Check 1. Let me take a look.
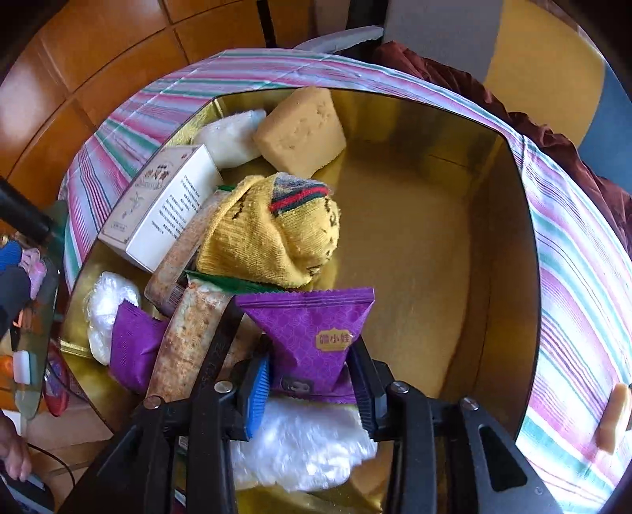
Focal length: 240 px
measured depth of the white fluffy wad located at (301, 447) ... 7.8 centimetres
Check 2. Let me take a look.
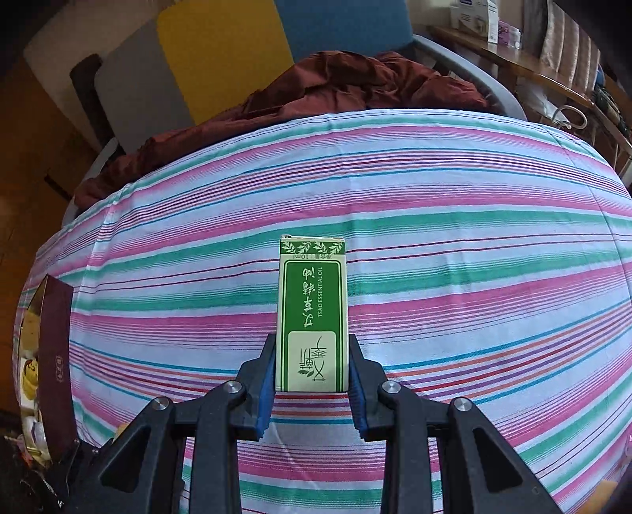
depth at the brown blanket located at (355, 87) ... 32.5 centimetres
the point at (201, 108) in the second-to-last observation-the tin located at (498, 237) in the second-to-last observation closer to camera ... the tin located at (498, 237) in the second-to-last observation
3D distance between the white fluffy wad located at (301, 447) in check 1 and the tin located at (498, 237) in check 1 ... 17.4 centimetres
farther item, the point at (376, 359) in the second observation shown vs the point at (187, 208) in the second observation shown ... the point at (187, 208) in the second observation shown
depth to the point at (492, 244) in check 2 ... 14.1 centimetres
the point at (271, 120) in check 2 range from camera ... 26.2 centimetres
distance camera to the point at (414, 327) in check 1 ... 13.5 centimetres
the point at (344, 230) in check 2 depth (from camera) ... 17.2 centimetres
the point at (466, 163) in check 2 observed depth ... 17.4 centimetres
